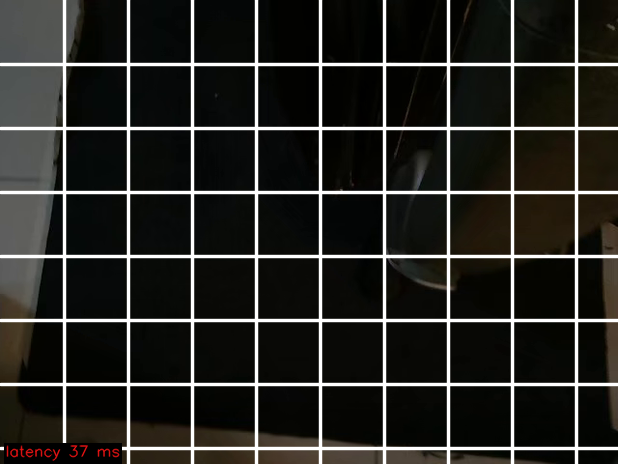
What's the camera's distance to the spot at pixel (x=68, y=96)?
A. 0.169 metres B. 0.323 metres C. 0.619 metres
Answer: C
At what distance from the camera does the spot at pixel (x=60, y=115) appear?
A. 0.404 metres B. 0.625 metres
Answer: B
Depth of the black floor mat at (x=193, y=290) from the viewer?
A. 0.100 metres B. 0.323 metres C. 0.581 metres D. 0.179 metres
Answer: C
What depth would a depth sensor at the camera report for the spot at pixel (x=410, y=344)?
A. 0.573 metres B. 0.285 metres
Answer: A
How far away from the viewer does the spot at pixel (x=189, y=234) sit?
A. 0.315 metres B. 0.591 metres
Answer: B
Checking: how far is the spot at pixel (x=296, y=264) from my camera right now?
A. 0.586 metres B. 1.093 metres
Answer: A
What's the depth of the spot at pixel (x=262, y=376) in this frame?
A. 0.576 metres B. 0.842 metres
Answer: A
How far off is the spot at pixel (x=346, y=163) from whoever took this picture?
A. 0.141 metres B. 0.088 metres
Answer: B
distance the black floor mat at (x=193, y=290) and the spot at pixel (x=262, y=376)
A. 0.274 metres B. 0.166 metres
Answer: B
